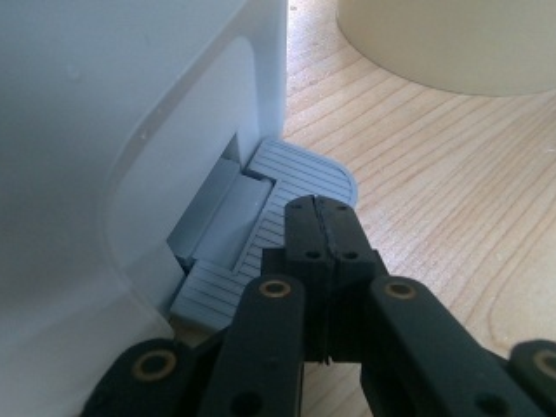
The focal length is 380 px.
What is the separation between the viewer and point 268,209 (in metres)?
0.125

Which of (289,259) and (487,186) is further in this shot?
(487,186)

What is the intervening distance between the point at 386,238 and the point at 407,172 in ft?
0.103

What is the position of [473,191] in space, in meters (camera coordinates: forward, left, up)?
(0.140, -0.073, 0.006)

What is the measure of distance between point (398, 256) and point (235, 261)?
0.055 m

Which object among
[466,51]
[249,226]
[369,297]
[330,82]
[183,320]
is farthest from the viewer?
[330,82]

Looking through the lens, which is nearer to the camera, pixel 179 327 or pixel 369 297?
pixel 369 297

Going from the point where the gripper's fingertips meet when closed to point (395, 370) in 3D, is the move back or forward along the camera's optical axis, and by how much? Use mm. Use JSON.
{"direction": "back", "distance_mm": 54}

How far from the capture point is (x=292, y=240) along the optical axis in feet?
0.275

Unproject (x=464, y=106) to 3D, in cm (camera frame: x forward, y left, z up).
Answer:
(16.5, -8.2, 4.5)

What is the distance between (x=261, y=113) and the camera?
12.7cm

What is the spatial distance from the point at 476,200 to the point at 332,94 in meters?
0.077

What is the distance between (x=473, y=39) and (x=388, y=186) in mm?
68

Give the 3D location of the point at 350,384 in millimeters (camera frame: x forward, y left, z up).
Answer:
(107, -20, -50)

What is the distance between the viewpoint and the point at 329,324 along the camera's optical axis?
79 mm

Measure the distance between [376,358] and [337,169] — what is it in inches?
3.22

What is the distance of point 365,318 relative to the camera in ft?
0.245

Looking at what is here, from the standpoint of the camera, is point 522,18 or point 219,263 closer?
point 219,263

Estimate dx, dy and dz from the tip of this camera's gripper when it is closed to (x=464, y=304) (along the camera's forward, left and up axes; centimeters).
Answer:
(0.5, -4.9, -2.4)

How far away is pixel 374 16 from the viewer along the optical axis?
6.57 inches

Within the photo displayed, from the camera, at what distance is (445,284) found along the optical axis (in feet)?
0.400

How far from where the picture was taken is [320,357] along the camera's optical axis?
8.1cm

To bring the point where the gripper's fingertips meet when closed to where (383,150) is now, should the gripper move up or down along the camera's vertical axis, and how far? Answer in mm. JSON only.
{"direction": "up", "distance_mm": 30}

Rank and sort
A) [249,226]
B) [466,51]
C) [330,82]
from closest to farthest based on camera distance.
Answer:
1. [249,226]
2. [466,51]
3. [330,82]

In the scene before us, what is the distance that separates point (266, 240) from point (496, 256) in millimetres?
78

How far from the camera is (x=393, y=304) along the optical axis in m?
0.065

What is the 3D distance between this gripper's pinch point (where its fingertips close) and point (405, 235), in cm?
4.0
